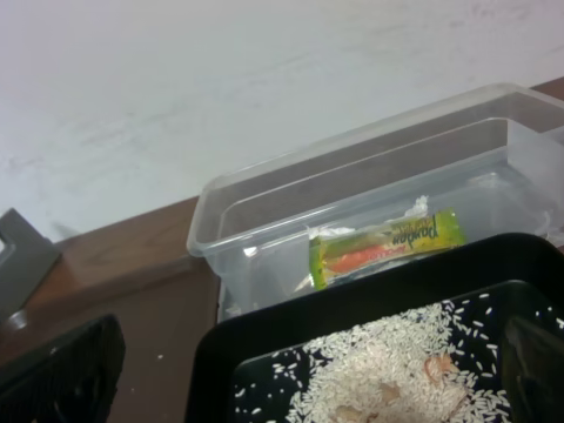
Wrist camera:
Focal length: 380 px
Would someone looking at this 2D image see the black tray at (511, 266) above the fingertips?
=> yes
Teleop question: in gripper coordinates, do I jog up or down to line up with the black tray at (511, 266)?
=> down
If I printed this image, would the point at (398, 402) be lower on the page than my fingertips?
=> yes
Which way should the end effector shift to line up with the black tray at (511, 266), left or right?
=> right
